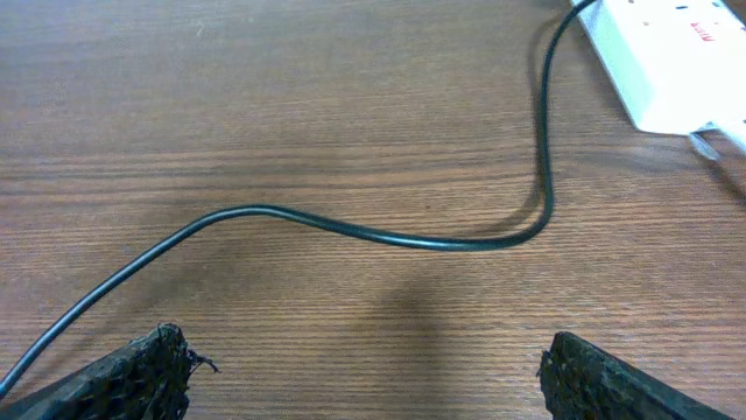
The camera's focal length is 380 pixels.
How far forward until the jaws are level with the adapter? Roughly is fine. 14 cm.
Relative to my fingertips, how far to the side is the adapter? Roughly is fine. 15 cm to the right.
